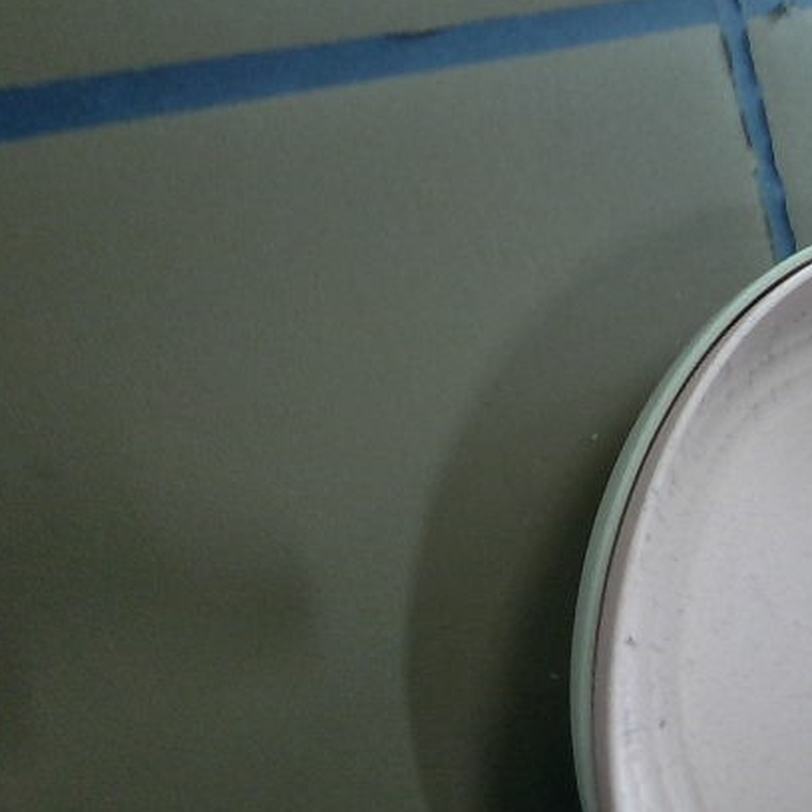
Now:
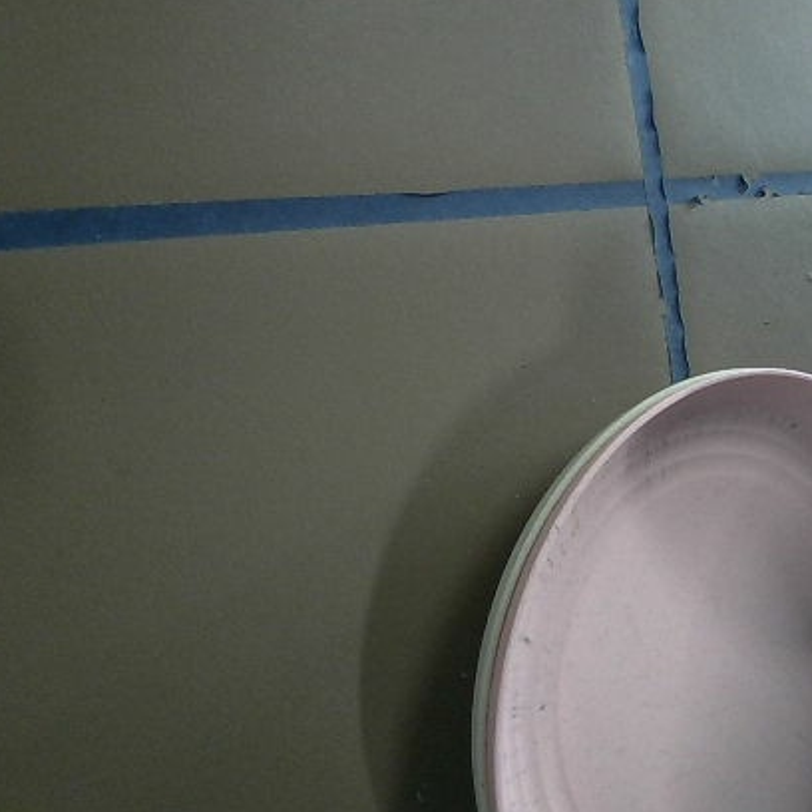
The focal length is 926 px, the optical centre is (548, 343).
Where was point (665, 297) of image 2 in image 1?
[754, 146]
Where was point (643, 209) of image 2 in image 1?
[713, 28]
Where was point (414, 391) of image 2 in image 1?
[439, 311]
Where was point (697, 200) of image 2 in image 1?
[782, 8]
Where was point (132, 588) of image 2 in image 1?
[78, 636]
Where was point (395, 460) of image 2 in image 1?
[425, 409]
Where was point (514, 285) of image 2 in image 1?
[555, 151]
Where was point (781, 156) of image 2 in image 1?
out of view
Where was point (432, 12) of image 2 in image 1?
out of view
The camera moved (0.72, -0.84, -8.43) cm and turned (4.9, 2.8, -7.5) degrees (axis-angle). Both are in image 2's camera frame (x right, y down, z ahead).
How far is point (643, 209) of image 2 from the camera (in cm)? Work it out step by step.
In image 1: (713, 28)
Lens distortion: small
Corrected for the turn = (713, 28) rotated by (-4.9, -2.8, 7.5) degrees = (697, 136)
Shift in y = 136 − 209 = -73 px
Pixels from centre = 136 − 343 = -207 px
Depth = (focal length × move down − pixels from centre × move ahead) / shift = (926 × (-0.84) − (-207) × (-8.43)) / (-73) = (-777.84 − 1745.01) / (-73) = -2522.85 / (-73) = 34.6 cm
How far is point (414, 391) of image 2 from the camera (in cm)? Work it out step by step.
In image 1: (439, 311)
Lens distortion: small
Corrected for the turn = (439, 311) rotated by (-4.9, -2.8, 7.5) degrees = (393, 373)
Shift in x = 393 − 414 = -21 px
Pixels from centre = 393 − 548 = -155 px
Depth = (focal length × move right − pixels from centre × move ahead) / shift = (926 × 0.72 − (-155) × (-8.43)) / (-21) = (666.72 − 1306.65) / (-21) = -639.93 / (-21) = 30.5 cm
